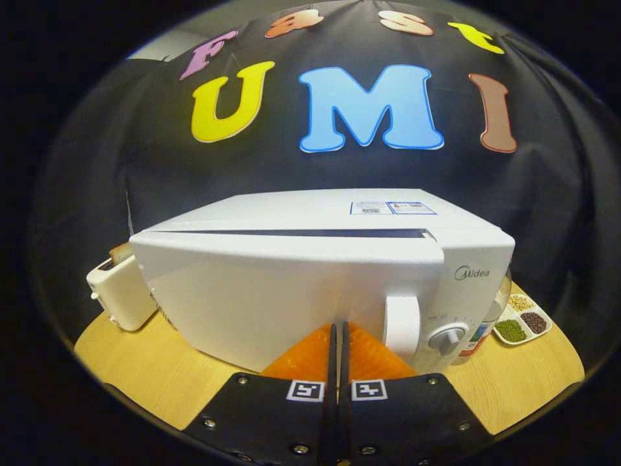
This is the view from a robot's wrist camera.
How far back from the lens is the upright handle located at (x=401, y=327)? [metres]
0.103 metres.
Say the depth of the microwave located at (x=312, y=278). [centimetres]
12.8 centimetres.
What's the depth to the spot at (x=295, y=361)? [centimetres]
8.9 centimetres.
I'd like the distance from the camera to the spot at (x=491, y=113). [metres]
0.302 metres.
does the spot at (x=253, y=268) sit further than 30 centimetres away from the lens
No.
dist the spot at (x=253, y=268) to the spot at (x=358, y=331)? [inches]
3.3 inches.
